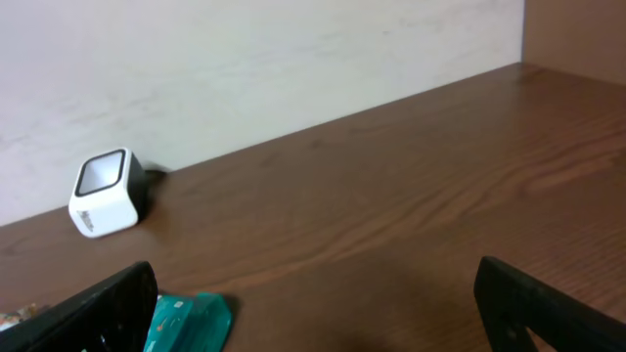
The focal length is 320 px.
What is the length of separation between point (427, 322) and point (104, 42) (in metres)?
0.568

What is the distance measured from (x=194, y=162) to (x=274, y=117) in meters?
0.175

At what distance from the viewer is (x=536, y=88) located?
0.507 metres

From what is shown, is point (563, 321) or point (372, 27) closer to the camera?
point (563, 321)

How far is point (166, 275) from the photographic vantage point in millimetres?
363

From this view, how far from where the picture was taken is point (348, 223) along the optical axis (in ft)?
1.175

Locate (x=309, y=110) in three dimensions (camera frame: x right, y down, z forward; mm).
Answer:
(-1, -119, 592)

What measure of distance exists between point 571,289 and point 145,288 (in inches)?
11.22

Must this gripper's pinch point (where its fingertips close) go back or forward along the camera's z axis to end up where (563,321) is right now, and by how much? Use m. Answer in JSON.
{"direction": "back", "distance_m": 0.031}

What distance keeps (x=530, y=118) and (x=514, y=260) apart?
10.53 inches

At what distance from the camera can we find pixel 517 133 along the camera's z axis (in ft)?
1.369

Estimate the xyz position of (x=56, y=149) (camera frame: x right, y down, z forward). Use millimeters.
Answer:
(-439, -44, 543)

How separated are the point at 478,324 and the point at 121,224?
462 millimetres

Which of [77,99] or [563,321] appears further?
[77,99]

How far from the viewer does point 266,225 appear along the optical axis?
394mm

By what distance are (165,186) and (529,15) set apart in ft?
2.366

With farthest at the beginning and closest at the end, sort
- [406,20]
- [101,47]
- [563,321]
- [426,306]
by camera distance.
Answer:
[406,20] → [101,47] → [426,306] → [563,321]

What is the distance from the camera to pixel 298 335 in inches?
10.20

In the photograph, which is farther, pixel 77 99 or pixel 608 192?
pixel 77 99

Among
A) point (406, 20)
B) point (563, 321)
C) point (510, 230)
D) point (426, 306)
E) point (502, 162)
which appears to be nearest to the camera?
point (563, 321)

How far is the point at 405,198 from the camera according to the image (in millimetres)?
367

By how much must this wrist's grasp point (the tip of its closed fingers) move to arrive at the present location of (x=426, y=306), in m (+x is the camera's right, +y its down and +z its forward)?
(0.093, 0.070, 0.157)

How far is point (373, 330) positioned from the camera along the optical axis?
9.71 inches

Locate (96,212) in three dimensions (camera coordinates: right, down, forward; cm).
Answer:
(-30.1, 5.4, 44.4)

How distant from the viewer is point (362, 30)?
0.541 m

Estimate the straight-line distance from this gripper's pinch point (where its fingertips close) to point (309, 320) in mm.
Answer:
195

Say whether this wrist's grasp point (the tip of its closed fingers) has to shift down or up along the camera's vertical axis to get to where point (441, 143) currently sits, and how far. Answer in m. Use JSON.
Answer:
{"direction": "up", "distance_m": 0.079}
